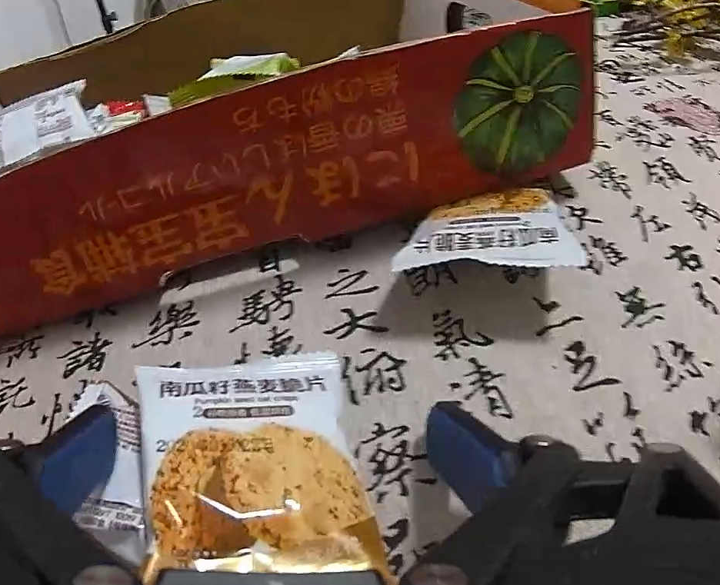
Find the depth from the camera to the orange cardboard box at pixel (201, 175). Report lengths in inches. approximately 7.6 in
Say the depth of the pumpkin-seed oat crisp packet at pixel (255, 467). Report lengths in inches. approximately 5.5 in
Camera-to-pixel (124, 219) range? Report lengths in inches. approximately 7.6 in
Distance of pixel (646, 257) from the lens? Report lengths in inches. approximately 8.3 in
